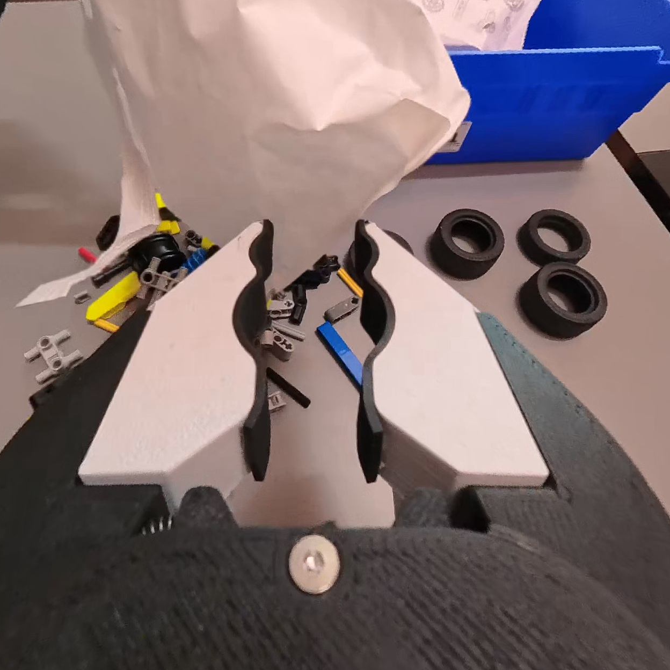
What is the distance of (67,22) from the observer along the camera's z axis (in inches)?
13.90

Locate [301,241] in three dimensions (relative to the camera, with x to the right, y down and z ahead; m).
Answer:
(-0.012, -0.034, 0.147)

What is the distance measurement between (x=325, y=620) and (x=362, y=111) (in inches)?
4.05

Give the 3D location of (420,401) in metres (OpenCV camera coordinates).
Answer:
(0.014, 0.010, 0.077)

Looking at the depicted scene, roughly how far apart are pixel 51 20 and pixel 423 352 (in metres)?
0.493

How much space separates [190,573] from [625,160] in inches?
17.20

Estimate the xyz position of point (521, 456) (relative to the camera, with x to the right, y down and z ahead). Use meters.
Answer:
(0.028, 0.017, 0.071)

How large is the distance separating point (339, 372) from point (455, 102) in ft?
0.575

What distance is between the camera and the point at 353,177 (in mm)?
121

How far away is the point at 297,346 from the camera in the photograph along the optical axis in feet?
0.857

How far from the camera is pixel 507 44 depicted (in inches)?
13.37

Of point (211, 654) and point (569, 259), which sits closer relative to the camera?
point (211, 654)

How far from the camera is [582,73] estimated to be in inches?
9.80

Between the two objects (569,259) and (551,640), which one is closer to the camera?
(551,640)

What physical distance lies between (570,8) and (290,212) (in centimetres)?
37.1

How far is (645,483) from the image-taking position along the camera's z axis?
69mm

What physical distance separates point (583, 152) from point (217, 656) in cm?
38.9

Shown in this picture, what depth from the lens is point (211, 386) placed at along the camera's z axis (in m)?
0.077

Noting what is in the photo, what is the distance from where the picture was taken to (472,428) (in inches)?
2.91

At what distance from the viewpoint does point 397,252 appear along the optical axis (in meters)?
0.112
